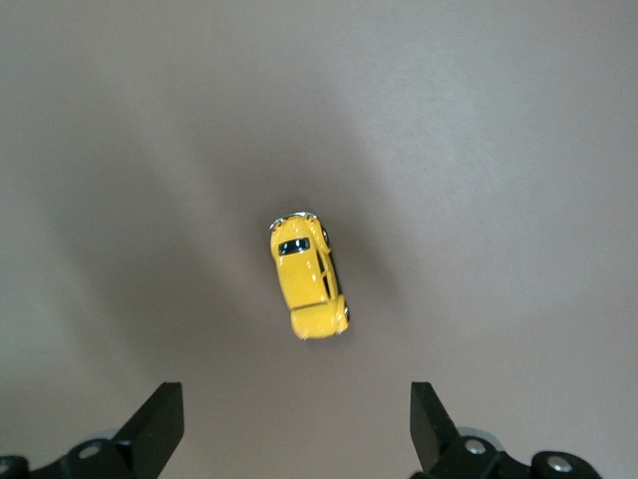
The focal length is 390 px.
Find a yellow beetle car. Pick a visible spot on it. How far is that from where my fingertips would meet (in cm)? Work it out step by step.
Where the fingertips would meet: at (297, 390), depth ≈ 16.4 cm
Yellow beetle car: at (300, 243), depth ≈ 30.2 cm
Ahead = object depth - fingertip depth = 30.2 - 16.4 = 13.8 cm
Right of the fingertips ≈ -0.6 cm
Down from the fingertips ≈ -6.2 cm
Total distance = √(ahead² + right² + down²) = √(13.8² + (-0.6)² + (-6.2)²) = 15.1 cm
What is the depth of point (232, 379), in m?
0.374
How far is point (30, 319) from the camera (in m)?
0.392
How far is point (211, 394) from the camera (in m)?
0.380
